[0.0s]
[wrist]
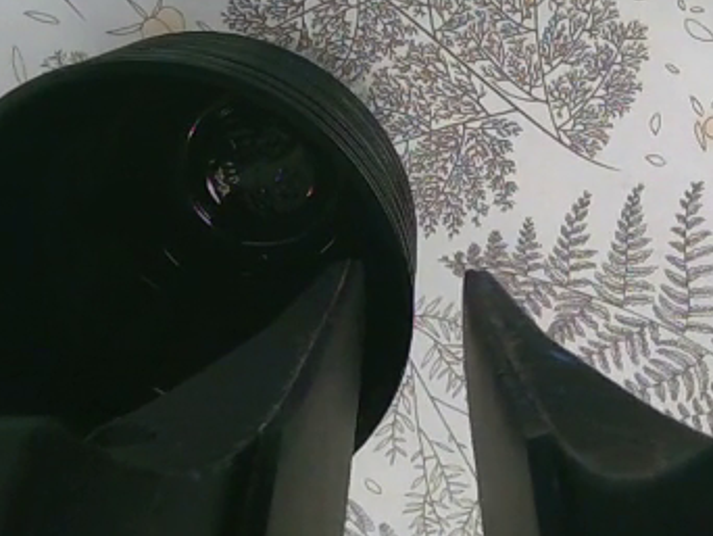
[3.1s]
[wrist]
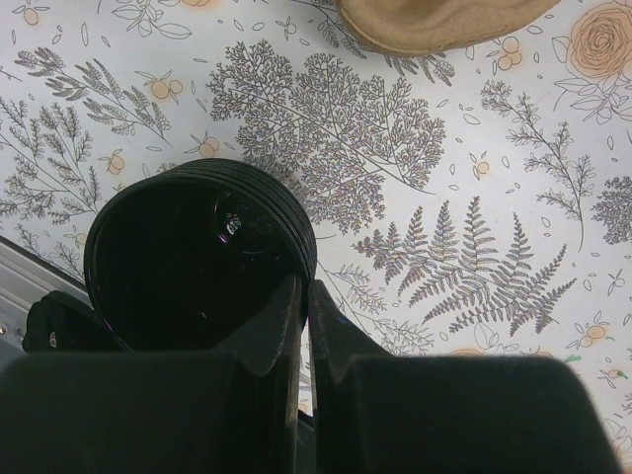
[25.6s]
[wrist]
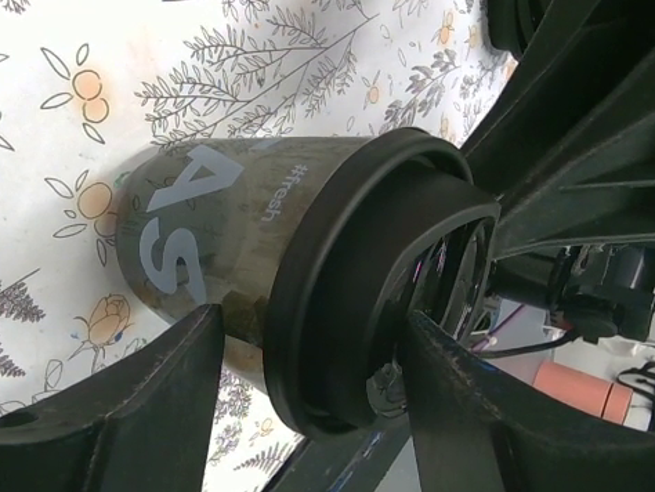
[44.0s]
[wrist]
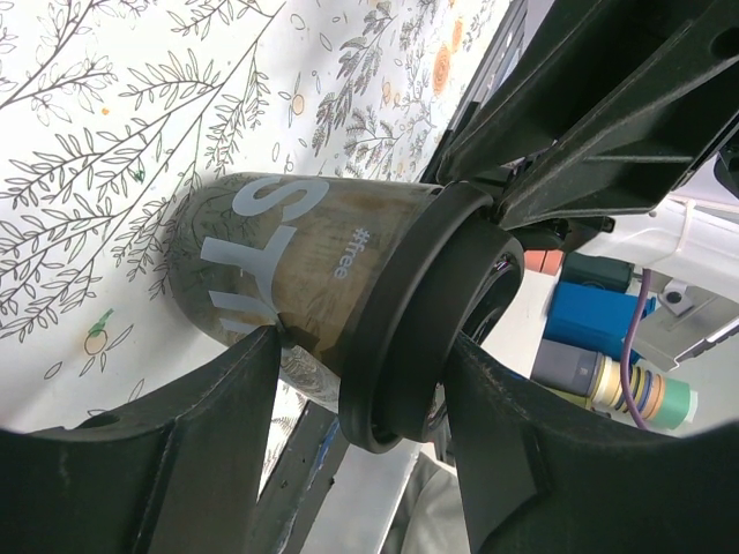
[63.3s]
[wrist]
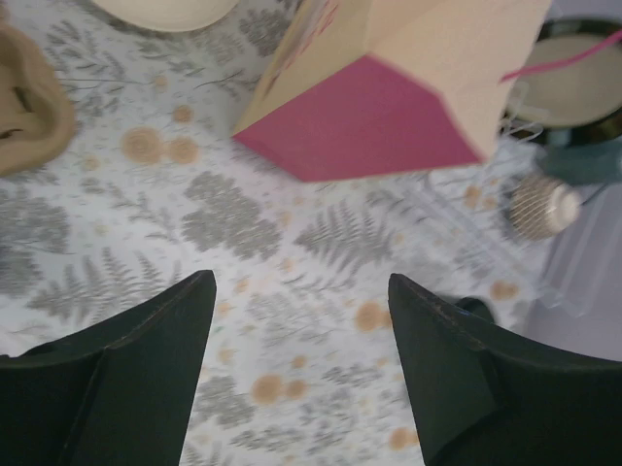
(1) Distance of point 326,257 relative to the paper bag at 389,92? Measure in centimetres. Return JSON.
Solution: {"estimate_cm": 30.7}
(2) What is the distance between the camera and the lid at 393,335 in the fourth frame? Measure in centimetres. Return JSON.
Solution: {"estimate_cm": 11.1}
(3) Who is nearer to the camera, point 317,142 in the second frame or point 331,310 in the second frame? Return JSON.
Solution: {"estimate": "point 331,310 in the second frame"}
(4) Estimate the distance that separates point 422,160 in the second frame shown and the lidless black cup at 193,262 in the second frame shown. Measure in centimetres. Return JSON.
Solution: {"estimate_cm": 15.6}
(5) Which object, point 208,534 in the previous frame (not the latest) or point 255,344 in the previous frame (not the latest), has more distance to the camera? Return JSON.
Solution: {"estimate": "point 255,344 in the previous frame (not the latest)"}
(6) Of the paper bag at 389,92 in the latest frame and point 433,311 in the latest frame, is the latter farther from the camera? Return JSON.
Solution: {"estimate": false}
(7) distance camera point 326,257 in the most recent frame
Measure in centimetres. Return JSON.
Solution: {"estimate_cm": 50.7}
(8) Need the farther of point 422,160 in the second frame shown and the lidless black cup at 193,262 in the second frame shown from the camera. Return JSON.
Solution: {"estimate": "point 422,160 in the second frame shown"}
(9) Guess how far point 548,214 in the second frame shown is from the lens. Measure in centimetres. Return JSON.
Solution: {"estimate_cm": 25.7}
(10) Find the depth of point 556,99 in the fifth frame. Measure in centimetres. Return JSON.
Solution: {"estimate_cm": 53.0}
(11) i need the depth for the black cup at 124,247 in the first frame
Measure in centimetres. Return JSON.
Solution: {"estimate_cm": 20.8}
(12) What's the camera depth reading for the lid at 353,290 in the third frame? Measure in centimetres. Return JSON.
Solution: {"estimate_cm": 12.1}
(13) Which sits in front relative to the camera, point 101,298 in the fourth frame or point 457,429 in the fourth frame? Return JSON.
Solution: {"estimate": "point 457,429 in the fourth frame"}
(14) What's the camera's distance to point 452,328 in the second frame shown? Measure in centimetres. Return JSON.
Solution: {"estimate_cm": 29.3}
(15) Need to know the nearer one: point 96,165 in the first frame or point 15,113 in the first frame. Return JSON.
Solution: {"estimate": "point 15,113 in the first frame"}
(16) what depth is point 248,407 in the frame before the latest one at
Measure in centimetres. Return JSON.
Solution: {"estimate_cm": 10.7}
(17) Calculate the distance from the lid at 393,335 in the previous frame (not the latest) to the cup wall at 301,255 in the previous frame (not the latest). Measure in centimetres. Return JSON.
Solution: {"estimate_cm": 3.7}
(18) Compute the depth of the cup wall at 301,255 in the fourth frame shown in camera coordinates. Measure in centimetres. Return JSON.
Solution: {"estimate_cm": 12.9}
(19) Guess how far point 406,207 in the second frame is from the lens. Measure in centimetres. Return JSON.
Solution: {"estimate_cm": 26.4}
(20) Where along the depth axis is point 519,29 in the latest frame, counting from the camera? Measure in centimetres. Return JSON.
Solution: {"estimate_cm": 23.4}
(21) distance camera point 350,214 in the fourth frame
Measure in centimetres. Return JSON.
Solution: {"estimate_cm": 13.0}
